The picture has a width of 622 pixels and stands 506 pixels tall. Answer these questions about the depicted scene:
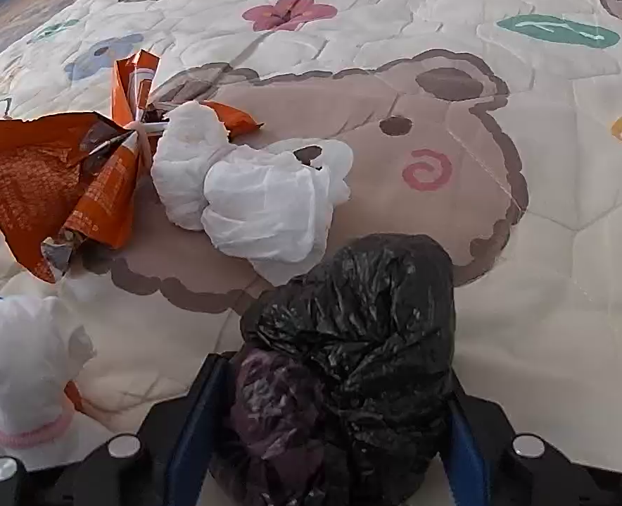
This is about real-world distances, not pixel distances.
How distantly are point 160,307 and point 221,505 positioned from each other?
0.078 meters

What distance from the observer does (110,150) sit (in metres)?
0.173

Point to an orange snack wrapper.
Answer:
[65,182]

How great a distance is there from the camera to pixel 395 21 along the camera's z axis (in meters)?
0.300

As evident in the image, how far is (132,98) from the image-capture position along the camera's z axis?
0.621 ft

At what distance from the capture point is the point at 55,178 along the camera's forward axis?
0.156m

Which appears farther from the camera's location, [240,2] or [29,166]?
[240,2]

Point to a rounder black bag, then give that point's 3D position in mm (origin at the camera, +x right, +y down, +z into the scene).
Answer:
(353, 386), at (9, 29, 92)

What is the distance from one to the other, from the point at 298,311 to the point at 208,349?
0.055 metres

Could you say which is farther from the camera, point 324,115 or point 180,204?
point 324,115

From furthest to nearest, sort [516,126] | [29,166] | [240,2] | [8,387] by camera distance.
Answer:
1. [240,2]
2. [516,126]
3. [29,166]
4. [8,387]

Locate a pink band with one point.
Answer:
[25, 437]

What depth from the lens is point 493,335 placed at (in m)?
0.133

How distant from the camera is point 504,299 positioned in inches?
5.53

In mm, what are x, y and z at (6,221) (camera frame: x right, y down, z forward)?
(-123, -12, 142)

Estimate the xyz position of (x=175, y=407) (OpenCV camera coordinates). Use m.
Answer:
(-0.032, 0.036, 0.093)

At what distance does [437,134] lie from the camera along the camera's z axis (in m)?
0.193

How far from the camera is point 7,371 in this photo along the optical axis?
0.078 metres

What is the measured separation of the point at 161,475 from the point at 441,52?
27.5cm

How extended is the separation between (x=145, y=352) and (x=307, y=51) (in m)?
0.226
